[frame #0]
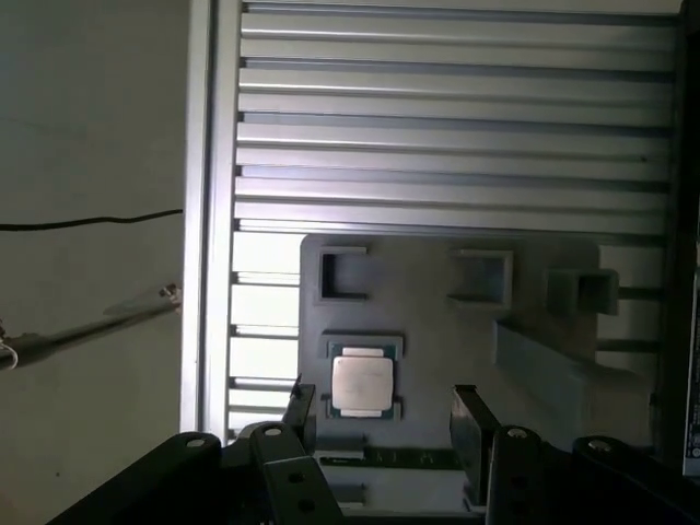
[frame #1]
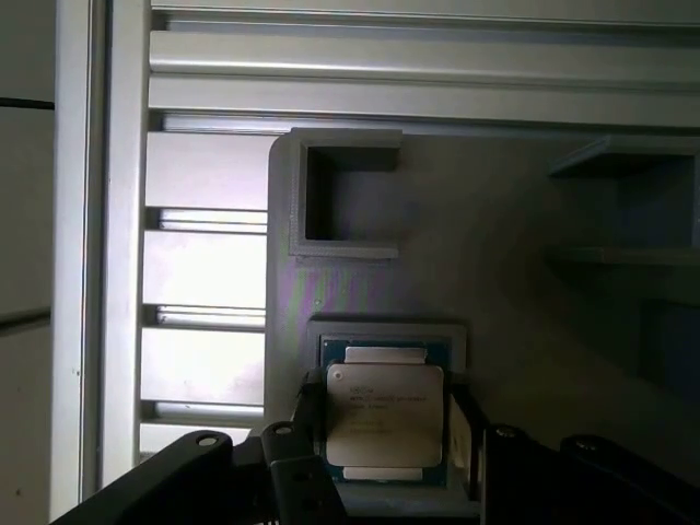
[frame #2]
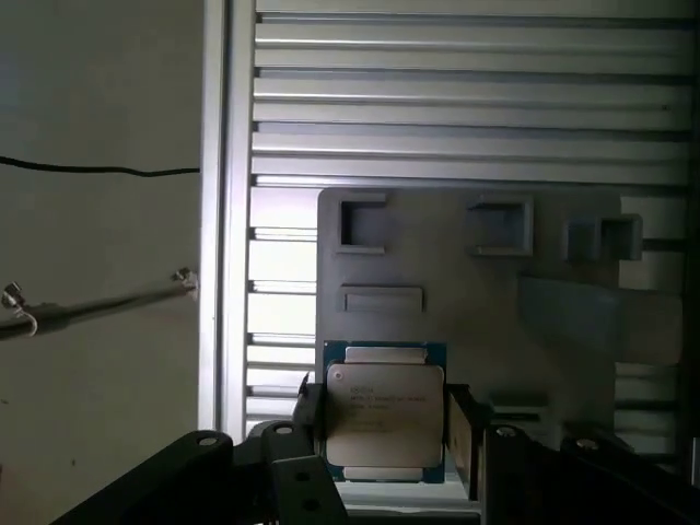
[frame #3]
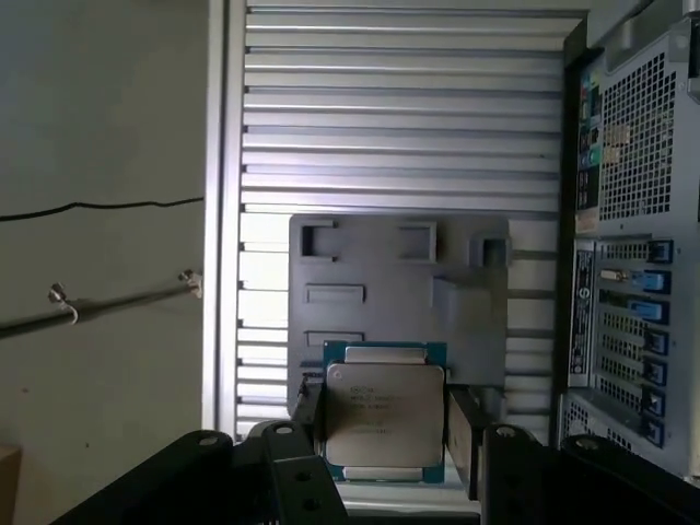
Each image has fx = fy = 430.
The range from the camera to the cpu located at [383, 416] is 15.7 centimeters.
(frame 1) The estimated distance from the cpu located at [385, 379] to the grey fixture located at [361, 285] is 3.6 centimeters.
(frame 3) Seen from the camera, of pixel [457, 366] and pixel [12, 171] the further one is pixel [12, 171].
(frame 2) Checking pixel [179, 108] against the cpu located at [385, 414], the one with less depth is the cpu located at [385, 414].
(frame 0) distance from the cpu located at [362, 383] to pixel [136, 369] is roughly 106.7 centimeters
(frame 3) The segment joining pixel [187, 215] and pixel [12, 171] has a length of 56.7 centimeters.
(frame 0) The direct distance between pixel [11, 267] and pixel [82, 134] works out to 41.5 centimeters.
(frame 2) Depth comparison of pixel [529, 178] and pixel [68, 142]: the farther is pixel [68, 142].
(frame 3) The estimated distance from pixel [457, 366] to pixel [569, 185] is 20.6 centimeters.
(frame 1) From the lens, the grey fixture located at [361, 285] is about 16.7 centimeters away.
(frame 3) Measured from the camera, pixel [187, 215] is 127.9 centimeters away.
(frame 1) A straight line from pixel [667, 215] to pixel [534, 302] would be 5.2 centimeters long.
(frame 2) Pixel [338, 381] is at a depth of 15.7 centimeters.
